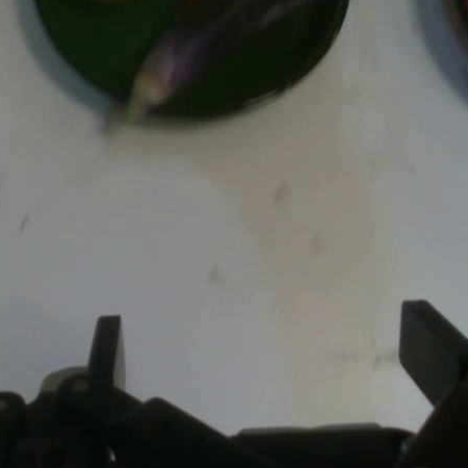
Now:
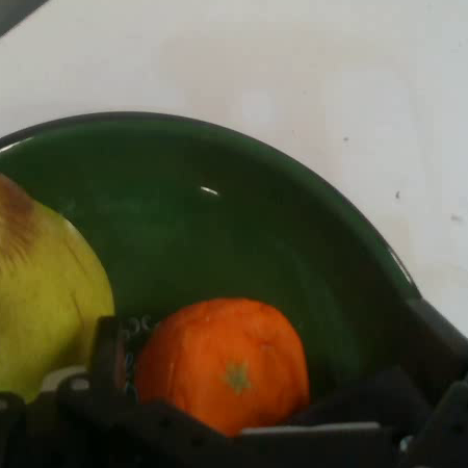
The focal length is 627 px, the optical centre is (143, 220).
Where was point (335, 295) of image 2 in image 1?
out of view
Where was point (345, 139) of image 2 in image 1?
out of view
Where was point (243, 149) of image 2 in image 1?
out of view
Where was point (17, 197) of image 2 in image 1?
out of view
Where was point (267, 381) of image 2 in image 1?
out of view
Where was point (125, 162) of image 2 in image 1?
out of view
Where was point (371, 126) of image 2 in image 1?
out of view
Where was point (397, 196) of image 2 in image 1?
out of view
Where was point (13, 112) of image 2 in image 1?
out of view
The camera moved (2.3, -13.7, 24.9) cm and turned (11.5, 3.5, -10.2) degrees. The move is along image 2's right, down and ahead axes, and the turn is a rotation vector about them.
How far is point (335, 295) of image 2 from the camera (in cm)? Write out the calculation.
In image 1: out of view, so can't triangulate
Depth by eye ~ 26.3 cm
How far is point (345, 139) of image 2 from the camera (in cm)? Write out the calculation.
In image 1: out of view, so can't triangulate
Depth by eye ~ 30.9 cm
